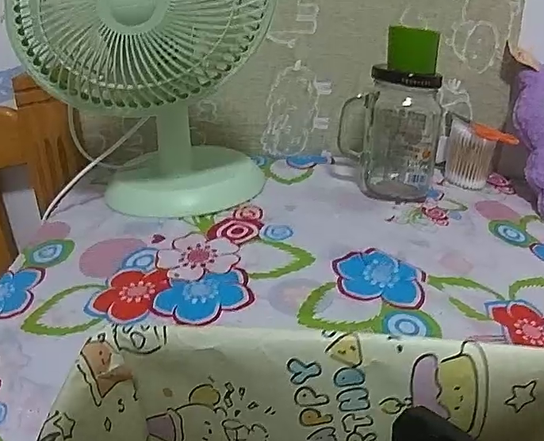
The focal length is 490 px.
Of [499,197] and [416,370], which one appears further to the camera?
[499,197]

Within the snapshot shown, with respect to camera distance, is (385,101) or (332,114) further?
(332,114)

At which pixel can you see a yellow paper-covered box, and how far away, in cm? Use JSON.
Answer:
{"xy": [316, 408], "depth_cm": 16.4}

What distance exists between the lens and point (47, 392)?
260mm

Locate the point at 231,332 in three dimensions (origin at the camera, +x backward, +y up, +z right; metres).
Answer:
(-0.158, -0.037, -0.014)

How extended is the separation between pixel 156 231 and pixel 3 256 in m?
0.356

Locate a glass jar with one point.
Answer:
(399,139)

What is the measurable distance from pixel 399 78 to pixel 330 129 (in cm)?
17.7

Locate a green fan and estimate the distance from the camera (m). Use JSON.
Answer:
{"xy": [149, 36], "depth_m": 0.354}

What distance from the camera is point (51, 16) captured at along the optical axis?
34.1cm

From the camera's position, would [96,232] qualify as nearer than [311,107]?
Yes

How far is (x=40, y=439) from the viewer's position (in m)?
0.117

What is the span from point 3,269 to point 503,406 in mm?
700

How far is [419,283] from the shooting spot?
0.366m

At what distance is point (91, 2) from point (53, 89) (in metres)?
0.091

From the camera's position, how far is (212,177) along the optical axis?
1.649ft

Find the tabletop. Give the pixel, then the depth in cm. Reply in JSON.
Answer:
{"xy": [419, 234], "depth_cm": 44.4}

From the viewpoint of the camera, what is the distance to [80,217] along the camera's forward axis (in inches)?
18.91

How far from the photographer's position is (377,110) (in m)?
0.479

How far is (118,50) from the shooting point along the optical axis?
0.357 m

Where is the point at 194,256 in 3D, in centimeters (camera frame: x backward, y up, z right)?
(-40.0, -2.9, -6.3)
